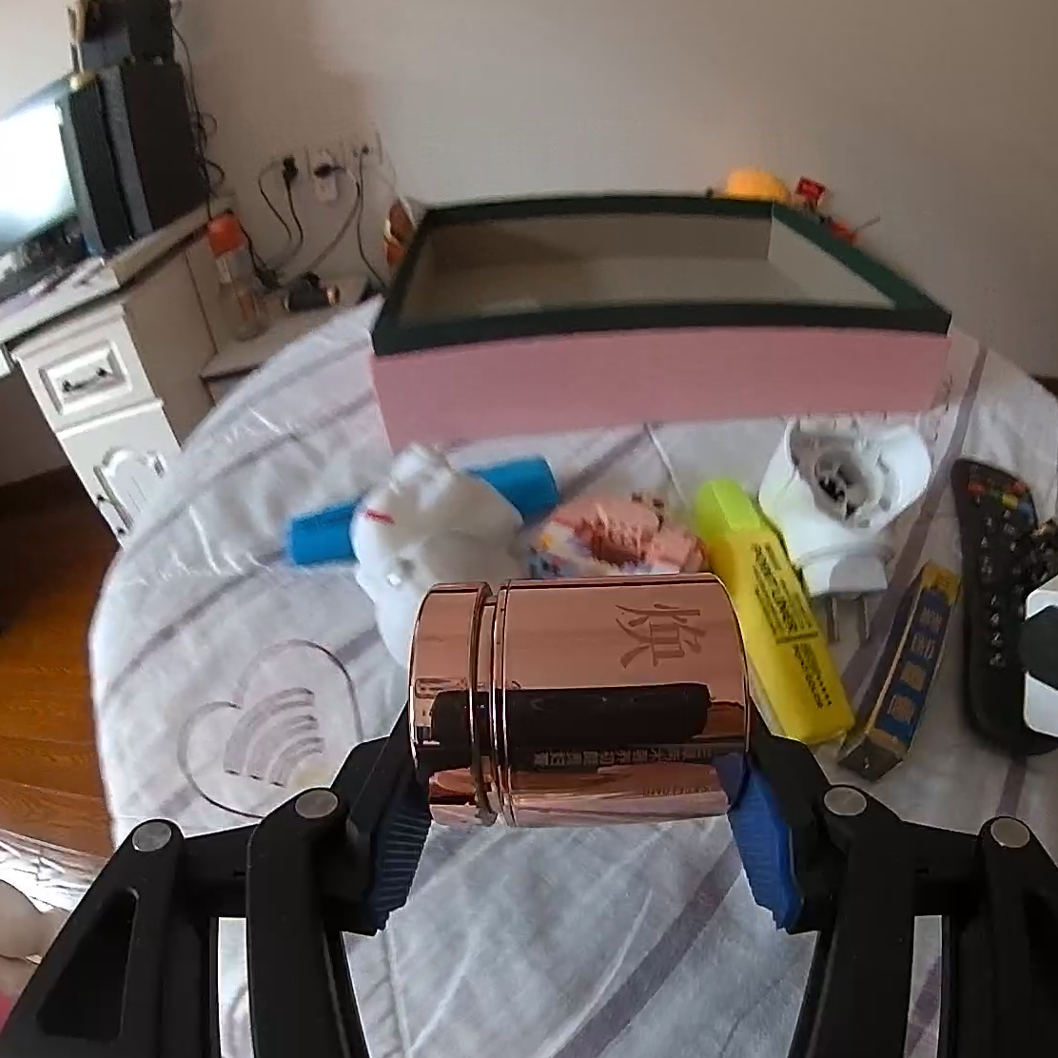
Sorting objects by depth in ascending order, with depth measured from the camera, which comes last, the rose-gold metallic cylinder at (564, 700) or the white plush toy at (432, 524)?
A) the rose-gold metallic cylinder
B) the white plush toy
B) the white plush toy
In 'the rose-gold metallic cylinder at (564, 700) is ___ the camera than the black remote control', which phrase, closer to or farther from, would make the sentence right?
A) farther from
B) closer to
B) closer to
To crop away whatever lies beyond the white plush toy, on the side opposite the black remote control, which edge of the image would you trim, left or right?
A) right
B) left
B) left
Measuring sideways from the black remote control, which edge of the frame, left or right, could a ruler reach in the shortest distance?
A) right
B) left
A) right
